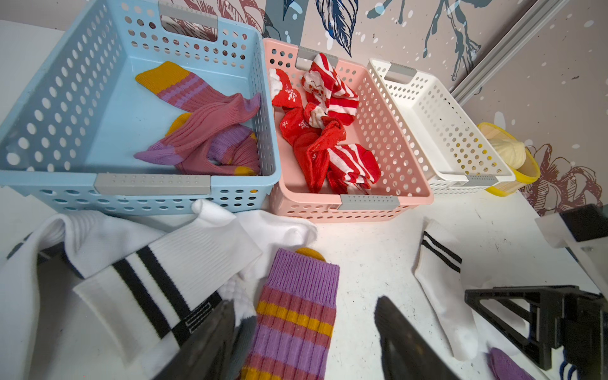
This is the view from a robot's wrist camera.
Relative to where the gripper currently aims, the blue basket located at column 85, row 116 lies ten inches left and two inches up.
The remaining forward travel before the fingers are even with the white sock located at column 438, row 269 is seven inches.
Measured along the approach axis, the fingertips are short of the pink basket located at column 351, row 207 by five inches.
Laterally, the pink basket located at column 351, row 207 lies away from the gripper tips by two inches right.
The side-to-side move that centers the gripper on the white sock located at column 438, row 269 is eight inches right.
